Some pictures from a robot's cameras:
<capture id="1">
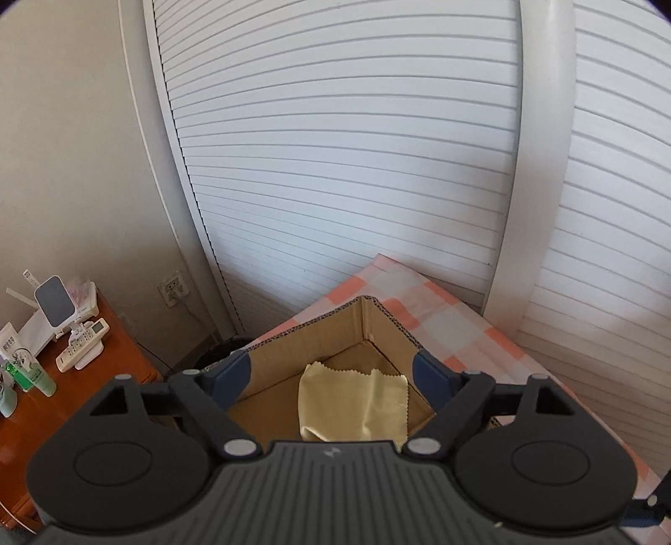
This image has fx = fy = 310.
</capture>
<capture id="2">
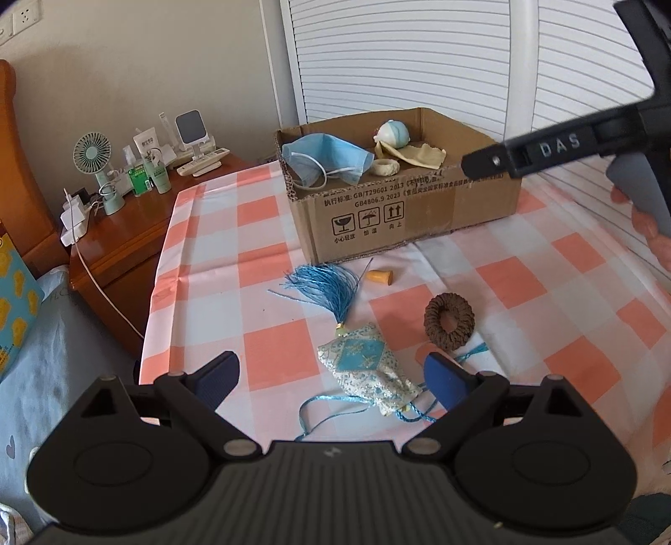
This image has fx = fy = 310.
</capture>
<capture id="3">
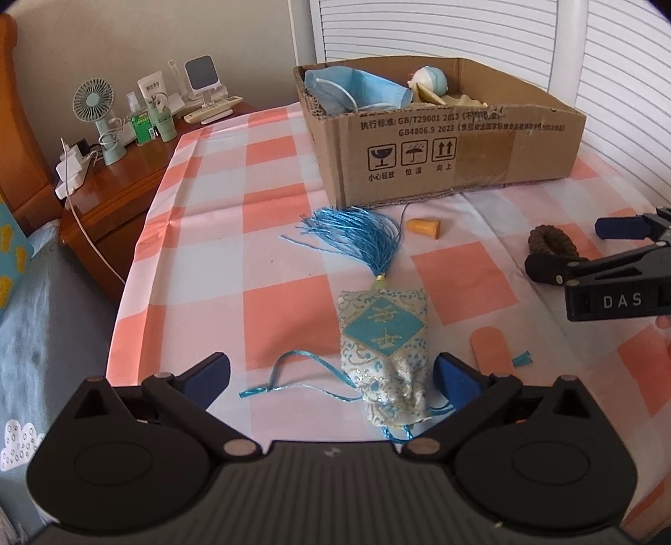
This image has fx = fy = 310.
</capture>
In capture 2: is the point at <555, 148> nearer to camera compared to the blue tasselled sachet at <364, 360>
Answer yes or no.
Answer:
Yes
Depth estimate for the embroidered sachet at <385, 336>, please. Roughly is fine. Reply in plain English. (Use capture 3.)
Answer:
Its depth is about 14cm.
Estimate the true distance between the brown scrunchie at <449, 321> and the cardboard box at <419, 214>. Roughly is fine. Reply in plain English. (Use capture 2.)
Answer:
Close to 11cm.
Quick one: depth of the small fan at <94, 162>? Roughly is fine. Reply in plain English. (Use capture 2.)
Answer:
The depth is 53cm.
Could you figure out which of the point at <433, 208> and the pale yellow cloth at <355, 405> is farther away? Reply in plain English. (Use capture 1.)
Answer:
The point at <433, 208>, I'd say.
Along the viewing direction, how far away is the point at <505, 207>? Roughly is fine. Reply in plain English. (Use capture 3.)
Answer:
Looks like 22cm.
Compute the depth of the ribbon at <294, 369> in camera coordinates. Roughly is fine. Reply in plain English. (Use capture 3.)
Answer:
Somewhere near 16cm.
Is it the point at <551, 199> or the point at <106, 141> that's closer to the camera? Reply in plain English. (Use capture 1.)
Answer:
The point at <551, 199> is the nearer one.
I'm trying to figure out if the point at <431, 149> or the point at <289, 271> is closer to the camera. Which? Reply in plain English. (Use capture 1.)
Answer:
The point at <431, 149> is in front.
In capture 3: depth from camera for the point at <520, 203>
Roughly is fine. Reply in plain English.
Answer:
Roughly 23cm from the viewpoint.
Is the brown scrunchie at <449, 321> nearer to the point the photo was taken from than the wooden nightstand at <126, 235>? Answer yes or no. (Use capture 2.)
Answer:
Yes
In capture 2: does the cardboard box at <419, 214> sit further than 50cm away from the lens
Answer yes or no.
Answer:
No
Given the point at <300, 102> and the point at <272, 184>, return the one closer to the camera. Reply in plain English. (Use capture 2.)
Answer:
The point at <272, 184> is nearer.
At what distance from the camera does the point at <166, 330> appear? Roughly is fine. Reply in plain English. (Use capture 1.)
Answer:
It's 87cm away.
